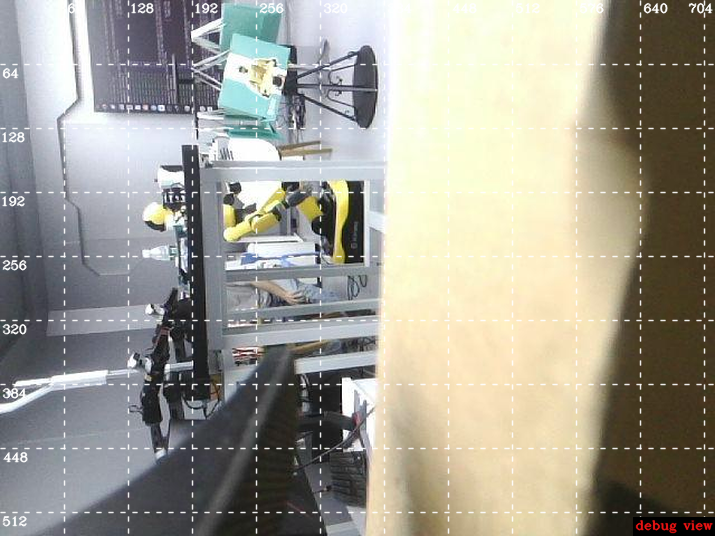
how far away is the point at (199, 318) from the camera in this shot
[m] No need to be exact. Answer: 1.8 m.
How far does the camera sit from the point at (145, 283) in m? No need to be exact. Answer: 5.8 m.
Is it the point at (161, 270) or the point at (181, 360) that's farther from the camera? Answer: The point at (161, 270).
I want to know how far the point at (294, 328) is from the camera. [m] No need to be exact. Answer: 2.0 m.
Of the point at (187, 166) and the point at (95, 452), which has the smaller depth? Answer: The point at (187, 166).
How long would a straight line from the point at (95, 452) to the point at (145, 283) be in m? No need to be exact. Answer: 1.9 m.
